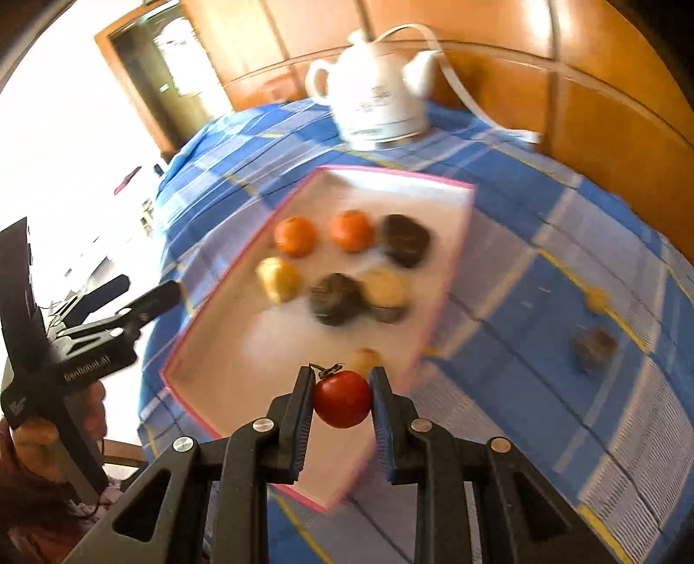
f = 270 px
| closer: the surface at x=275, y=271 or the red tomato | The red tomato |
